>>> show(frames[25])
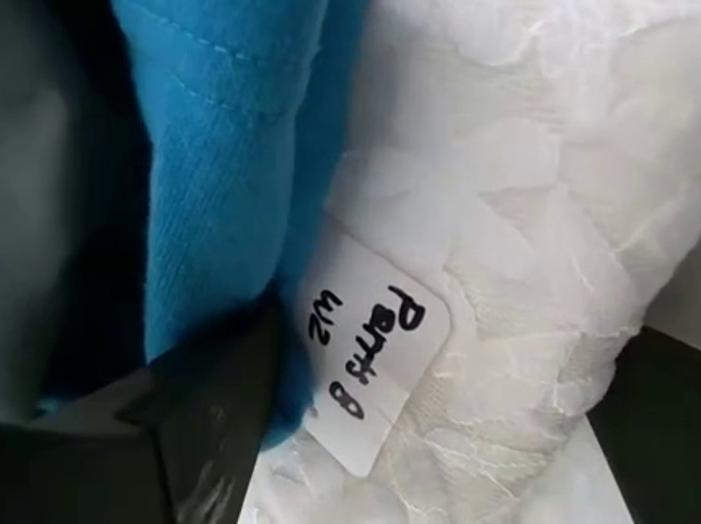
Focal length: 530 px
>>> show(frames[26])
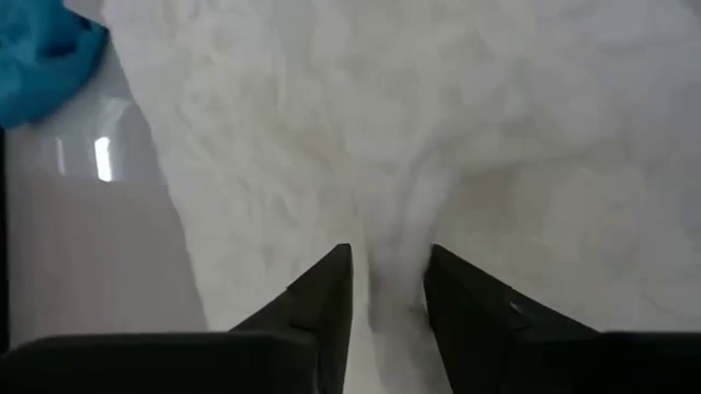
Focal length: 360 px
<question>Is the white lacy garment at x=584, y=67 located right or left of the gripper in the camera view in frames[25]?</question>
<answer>right</answer>
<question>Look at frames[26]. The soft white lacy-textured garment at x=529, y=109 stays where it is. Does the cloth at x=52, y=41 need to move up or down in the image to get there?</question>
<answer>down</answer>
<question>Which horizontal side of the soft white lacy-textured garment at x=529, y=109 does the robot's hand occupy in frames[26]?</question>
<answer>left</answer>
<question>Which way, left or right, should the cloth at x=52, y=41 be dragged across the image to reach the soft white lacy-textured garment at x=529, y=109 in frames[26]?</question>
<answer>right</answer>
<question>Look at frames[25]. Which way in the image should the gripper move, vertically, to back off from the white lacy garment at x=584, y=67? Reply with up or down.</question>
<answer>down</answer>
